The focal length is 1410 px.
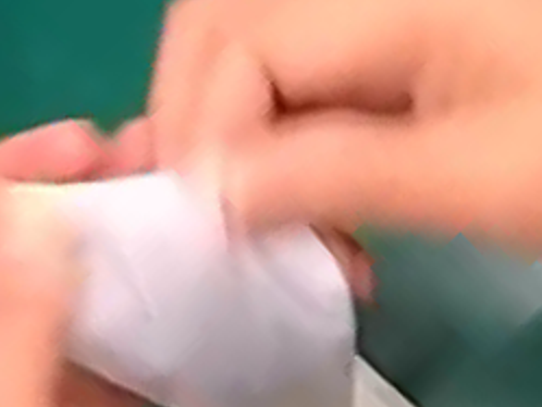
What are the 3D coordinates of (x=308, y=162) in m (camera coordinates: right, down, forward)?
(0.007, -0.008, 0.278)

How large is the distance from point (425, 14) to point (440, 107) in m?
0.019

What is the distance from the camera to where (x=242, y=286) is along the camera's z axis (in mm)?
285

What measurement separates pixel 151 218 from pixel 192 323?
0.076ft

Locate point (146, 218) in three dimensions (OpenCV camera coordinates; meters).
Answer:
(-0.024, 0.003, 0.283)

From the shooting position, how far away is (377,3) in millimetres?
282

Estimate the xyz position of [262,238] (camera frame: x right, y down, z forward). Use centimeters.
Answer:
(-0.2, 0.7, 28.2)

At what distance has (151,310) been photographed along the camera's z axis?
0.286 meters

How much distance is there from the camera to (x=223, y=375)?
11.66 inches

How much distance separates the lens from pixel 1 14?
1.672ft

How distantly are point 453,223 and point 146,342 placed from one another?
0.067m

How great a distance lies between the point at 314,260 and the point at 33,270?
0.056m

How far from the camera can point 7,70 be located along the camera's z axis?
0.505 meters

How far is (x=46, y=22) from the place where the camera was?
1.670ft

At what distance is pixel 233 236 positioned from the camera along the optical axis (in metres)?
0.279

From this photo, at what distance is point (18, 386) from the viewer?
26.4 cm
